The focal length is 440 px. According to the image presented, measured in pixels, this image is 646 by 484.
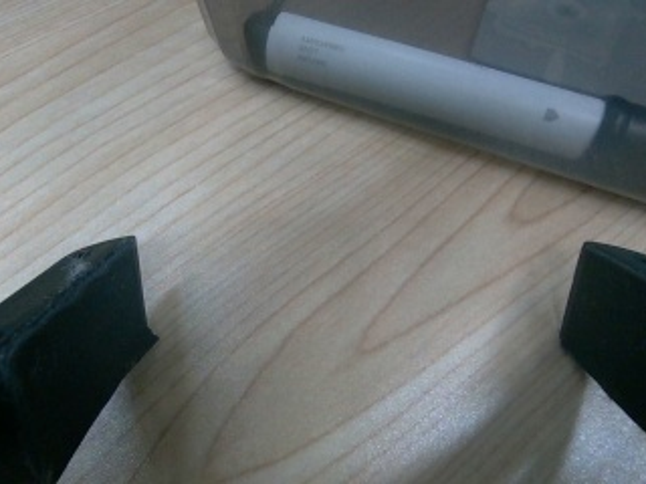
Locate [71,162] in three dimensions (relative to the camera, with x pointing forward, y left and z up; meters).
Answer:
(0.115, 0.067, 0.021)

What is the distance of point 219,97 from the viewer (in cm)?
12.5

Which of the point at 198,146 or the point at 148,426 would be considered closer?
the point at 148,426

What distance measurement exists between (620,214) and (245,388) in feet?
0.333

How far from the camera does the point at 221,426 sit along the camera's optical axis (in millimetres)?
89

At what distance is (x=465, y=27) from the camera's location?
0.443ft

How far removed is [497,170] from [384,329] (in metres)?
0.054

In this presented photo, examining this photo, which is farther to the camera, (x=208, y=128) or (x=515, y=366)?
(x=208, y=128)

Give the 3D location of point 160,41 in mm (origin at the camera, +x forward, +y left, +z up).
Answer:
(134, 50, 62)

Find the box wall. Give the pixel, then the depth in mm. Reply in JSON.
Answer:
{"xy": [491, 91], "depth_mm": 103}

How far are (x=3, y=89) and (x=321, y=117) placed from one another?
0.307 feet

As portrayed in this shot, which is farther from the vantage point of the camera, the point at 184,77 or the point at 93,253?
the point at 184,77

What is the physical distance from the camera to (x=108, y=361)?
0.239ft

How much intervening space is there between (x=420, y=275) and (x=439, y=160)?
34 millimetres

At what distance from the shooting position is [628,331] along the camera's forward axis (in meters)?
0.074

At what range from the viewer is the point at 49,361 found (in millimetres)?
60

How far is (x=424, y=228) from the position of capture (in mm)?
109

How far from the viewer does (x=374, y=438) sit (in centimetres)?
8.9
